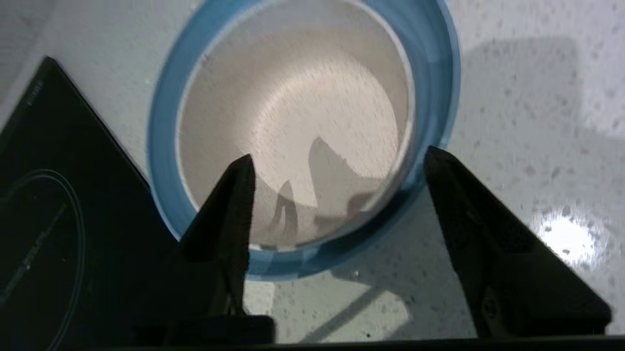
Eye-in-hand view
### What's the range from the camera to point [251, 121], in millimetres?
216 mm

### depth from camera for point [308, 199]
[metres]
0.194 m

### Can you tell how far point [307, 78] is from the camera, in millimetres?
206 mm

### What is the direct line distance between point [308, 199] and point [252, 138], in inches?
2.3 in

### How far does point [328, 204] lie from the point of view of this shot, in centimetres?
18.7 cm

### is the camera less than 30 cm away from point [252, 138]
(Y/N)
Y

